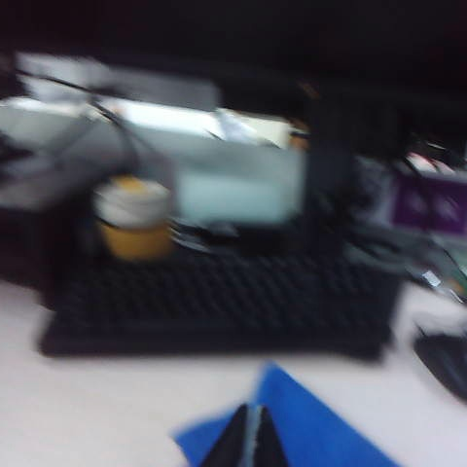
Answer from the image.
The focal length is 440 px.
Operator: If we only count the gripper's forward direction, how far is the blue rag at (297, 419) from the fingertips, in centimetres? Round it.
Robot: 19 centimetres
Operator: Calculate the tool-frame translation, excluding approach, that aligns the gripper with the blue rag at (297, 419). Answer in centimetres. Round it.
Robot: right by 1 centimetre, then down by 24 centimetres
